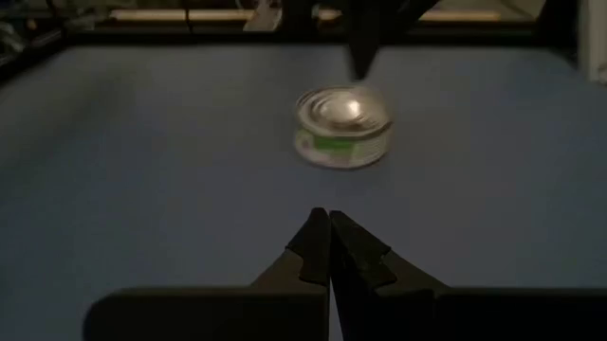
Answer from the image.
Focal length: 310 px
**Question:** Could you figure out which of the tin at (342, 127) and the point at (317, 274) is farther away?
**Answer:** The tin at (342, 127) is further.

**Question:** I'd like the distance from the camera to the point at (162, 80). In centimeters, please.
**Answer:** I'd say 38.5 cm.

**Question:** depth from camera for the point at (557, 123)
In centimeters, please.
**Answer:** Somewhere near 29.6 cm.

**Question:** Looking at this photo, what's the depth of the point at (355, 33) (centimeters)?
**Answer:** Roughly 24.6 cm from the viewpoint.

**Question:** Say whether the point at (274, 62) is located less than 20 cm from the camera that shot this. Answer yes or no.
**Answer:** No

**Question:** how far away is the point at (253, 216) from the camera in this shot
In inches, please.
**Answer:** 8.6 in, roughly.

